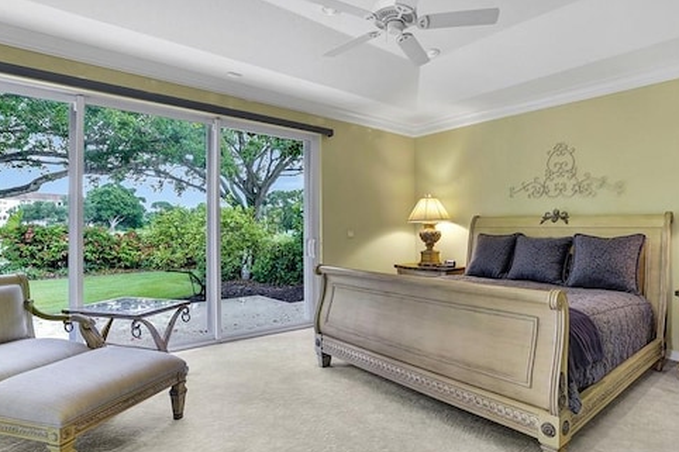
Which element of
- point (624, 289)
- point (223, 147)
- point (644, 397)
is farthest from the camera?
point (223, 147)

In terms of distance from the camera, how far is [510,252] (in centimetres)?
434

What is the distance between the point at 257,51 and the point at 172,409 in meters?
2.97

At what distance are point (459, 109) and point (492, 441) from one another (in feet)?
13.2

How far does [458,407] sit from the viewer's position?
2.56m

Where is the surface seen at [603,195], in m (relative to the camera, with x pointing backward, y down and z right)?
(-4.11, -0.32, 2.73)

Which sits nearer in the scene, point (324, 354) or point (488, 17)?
point (488, 17)

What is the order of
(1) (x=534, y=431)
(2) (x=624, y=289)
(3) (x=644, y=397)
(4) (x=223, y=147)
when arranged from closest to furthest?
(1) (x=534, y=431)
(3) (x=644, y=397)
(2) (x=624, y=289)
(4) (x=223, y=147)

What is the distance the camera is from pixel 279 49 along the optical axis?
12.6 ft

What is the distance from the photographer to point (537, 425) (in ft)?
6.80

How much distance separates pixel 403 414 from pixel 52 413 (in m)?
1.92

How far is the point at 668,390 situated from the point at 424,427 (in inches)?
78.7

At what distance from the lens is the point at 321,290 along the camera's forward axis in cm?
387

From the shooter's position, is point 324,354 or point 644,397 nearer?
point 644,397

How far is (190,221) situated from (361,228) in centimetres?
218

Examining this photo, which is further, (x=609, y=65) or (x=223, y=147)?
(x=223, y=147)

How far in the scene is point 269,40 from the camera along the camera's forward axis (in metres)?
3.70

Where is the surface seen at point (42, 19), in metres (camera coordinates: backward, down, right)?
(-3.26, -1.52, -2.17)

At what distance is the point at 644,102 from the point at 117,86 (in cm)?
490

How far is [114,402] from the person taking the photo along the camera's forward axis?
226 cm

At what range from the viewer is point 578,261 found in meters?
3.71

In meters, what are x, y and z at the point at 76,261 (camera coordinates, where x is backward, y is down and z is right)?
(-3.78, 0.31, -2.26)

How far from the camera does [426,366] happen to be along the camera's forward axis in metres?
2.73
